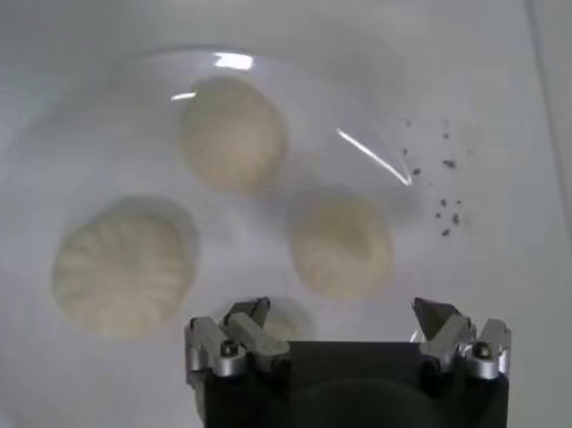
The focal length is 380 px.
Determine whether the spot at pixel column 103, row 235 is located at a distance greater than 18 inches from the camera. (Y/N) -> N.
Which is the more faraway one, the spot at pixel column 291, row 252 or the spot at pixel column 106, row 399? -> My answer is the spot at pixel column 291, row 252.
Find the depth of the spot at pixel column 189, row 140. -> About 12.0 inches from the camera.
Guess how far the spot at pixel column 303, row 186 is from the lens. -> Looks like 12.7 inches.
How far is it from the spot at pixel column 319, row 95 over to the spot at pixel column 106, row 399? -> About 11.1 inches apart.
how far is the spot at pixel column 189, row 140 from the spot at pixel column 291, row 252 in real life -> It comes to 4.7 inches.
